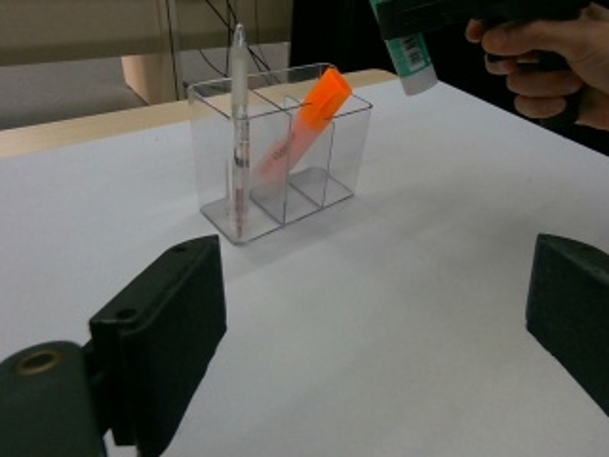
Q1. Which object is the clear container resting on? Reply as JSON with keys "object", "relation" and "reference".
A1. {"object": "clear container", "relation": "on", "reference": "white table"}

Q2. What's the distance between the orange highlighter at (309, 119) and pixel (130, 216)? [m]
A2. 0.160 m.

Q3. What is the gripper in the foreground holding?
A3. Nothing; its jaws are empty

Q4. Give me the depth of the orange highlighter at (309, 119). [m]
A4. 0.283 m.

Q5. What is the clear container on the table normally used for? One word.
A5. Storage

